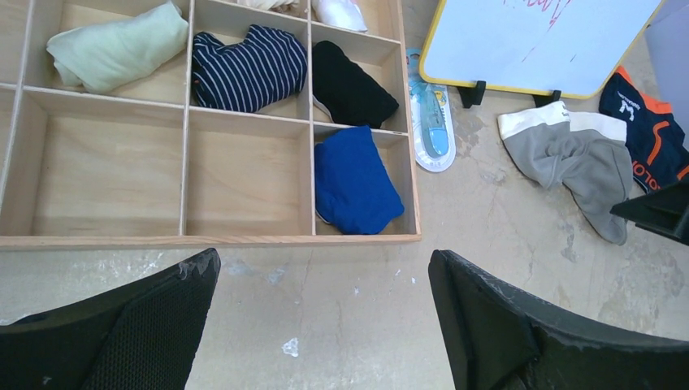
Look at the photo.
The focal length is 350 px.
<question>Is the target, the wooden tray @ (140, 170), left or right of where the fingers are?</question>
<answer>From what I can see, left.</answer>
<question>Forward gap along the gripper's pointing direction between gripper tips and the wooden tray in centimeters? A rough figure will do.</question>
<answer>Something like 14 cm.</answer>
